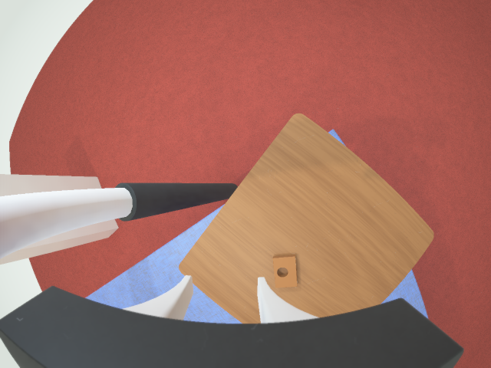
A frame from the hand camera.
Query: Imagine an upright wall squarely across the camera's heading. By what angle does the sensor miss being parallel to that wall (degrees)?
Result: 77°
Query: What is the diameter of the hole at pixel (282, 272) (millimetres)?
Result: 20 mm
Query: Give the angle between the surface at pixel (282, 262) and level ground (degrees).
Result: 0°
